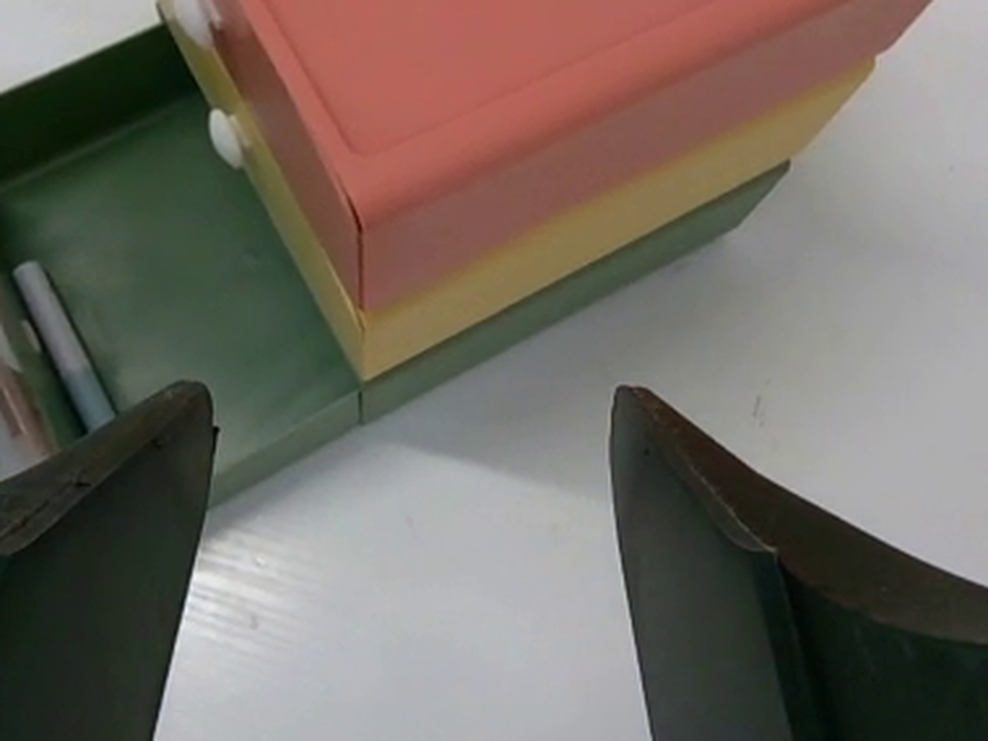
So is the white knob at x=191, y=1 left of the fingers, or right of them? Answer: left
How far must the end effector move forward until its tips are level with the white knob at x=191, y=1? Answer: 15.7 cm
